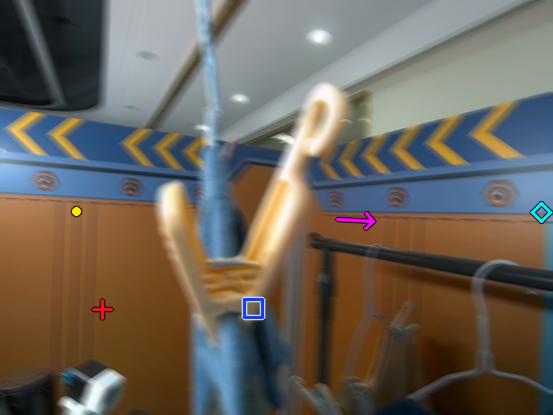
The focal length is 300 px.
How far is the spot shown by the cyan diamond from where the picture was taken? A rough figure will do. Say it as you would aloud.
fifty-four centimetres
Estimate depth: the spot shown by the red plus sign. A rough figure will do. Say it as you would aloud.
seventy-two centimetres
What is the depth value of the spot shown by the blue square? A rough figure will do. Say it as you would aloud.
eight centimetres
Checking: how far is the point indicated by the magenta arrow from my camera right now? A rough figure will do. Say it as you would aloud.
eighty centimetres
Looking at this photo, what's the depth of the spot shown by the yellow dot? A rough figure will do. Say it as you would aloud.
sixty-nine centimetres
